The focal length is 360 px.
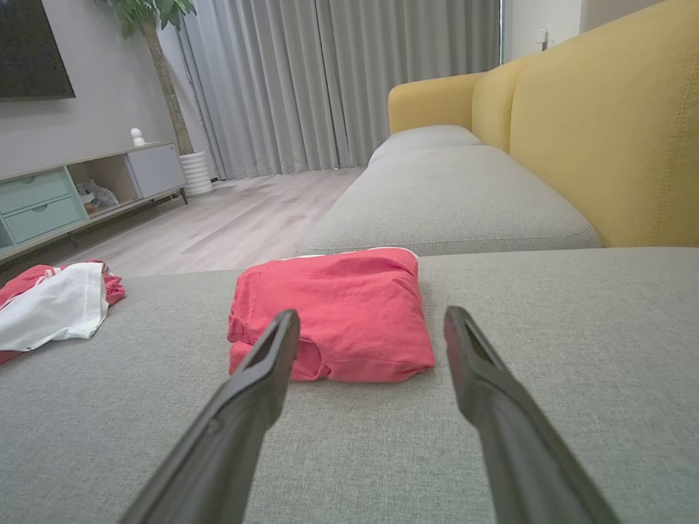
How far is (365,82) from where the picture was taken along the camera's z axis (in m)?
3.492

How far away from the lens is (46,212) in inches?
78.03

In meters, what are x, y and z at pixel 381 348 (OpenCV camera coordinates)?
(0.022, 0.058, 0.237)

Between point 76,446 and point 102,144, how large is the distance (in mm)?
3146

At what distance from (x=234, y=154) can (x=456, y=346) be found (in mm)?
4237

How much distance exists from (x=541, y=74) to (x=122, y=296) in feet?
3.958

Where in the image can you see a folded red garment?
(337, 313)

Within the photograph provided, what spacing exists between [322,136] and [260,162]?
0.743m

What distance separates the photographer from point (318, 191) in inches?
112.11

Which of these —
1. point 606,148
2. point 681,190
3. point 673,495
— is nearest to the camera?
point 673,495

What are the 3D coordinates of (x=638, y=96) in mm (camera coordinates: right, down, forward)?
(441, -254, 533)

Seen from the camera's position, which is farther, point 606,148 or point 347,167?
point 347,167

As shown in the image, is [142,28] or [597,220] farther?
[142,28]

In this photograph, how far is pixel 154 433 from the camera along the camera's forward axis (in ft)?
0.785

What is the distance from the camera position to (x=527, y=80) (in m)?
1.239

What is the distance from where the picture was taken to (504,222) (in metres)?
0.622

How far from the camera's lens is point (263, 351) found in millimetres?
91

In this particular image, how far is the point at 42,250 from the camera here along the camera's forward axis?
2294mm
